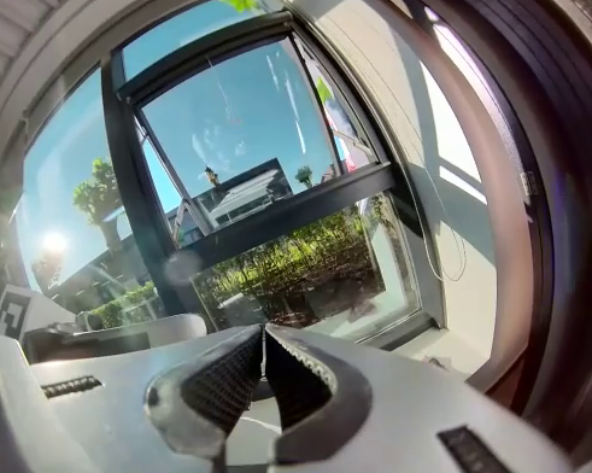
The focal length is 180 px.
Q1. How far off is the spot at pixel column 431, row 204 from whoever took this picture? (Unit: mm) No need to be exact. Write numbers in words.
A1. five hundred thirty-nine millimetres

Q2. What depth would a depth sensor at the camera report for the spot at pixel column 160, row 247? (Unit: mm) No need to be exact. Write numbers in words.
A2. five hundred forty-seven millimetres

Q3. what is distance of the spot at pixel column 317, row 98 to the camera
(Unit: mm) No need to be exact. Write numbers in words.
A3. seven hundred fifty-six millimetres

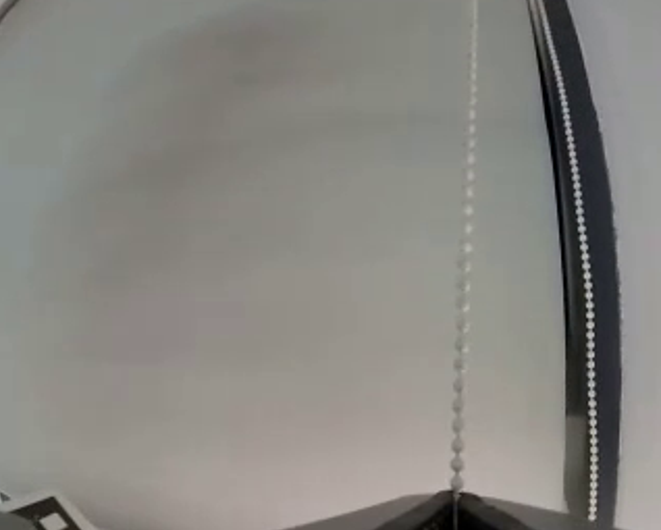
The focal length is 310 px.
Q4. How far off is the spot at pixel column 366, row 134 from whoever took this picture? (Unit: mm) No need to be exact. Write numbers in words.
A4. two hundred ninety millimetres

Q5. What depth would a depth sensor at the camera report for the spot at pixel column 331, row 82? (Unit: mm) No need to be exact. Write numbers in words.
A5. three hundred fourteen millimetres

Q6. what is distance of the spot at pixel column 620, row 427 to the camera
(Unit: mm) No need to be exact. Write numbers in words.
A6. one hundred thirty-nine millimetres

